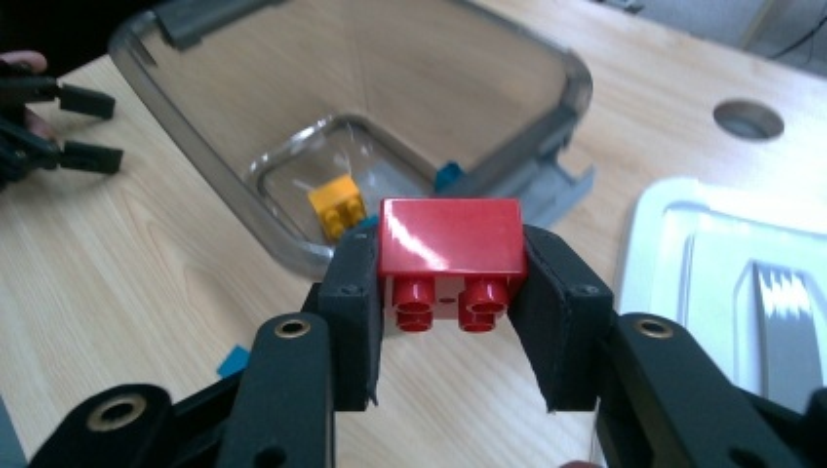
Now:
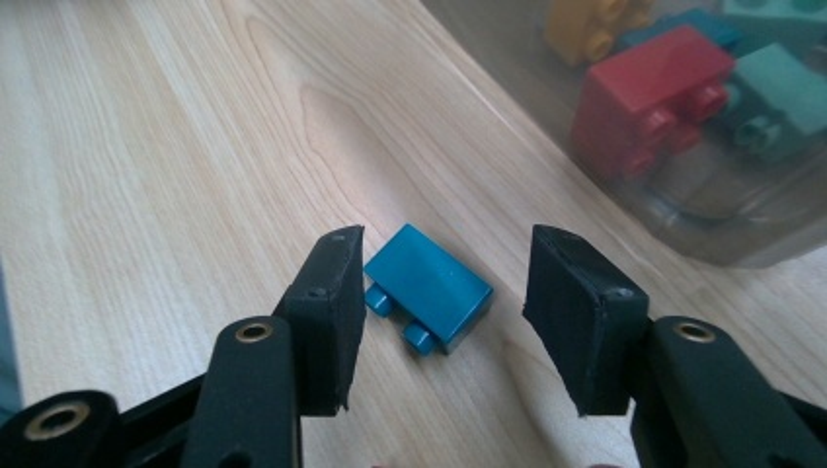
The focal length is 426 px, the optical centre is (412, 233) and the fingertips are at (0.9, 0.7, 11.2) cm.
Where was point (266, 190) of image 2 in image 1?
[167, 334]
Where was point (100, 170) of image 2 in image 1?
[63, 339]
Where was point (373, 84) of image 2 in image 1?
[225, 260]
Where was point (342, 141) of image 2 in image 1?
[208, 298]
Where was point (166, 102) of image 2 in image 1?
[101, 287]
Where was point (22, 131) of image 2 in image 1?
[5, 321]
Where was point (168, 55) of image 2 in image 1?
[98, 254]
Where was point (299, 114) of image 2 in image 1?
[184, 285]
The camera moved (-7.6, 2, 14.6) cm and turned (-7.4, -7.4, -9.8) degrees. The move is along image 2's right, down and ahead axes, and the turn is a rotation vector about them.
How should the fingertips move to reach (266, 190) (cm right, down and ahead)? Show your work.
In image 1: (167, 334)
Lens distortion: small
With the camera's turn undone = (167, 334) rotated by (7.4, 7.4, 9.8) degrees = (231, 238)
Shift in y = 238 - 190 = 48 px
Pixels from centre = 238 - 233 = 5 px
Depth = (focal length * move down - pixels from centre * move ahead) / shift = (426 * 2 - 5 * 14.6) / 48 = (852 - 73) / 48 = 779 / 48 = 16.2 cm
Right of the camera = (x - centre x) * depth / focal length = (266 - 412) * 16.2 / 426 = -5.6 cm
Down from the camera = (y - centre y) * depth / focal length = (190 - 233) * 16.2 / 426 = -1.6 cm
From the fingertips = (right, down, depth) - fingertips = (-5.6, -1.6, 16.2) - (0.9, 0.7, 11.2) = (-6.5, -2.3, 5.0) cm
Would the fingertips close on that exact spot? no
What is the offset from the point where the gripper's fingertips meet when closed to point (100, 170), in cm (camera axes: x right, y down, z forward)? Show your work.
In image 1: (63, 339)
Lens distortion: small
With the camera's turn undone = (63, 339) rotated by (7.4, 7.4, 9.8) degrees = (144, 226)
Shift in y = 226 - 170 = 56 px
Pixels from centre = 226 - 233 = -7 px
Depth = (focal length * move down - pixels from centre * move ahead) / shift = (426 * 2 - (-7) * 14.6) / 56 = (852 - (-102.2)) / 56 = 954.2 / 56 = 17.0 cm
Right of the camera = (x - centre x) * depth / focal length = (100 - 412) * 17.0 / 426 = -12.5 cm
Down from the camera = (y - centre y) * depth / focal length = (170 - 233) * 17.0 / 426 = -2.5 cm
From the fingertips = (right, down, depth) - fingertips = (-12.5, -2.5, 17.0) - (0.9, 0.7, 11.2) = (-13.4, -3.2, 5.8) cm
Would the fingertips close on that exact spot? no
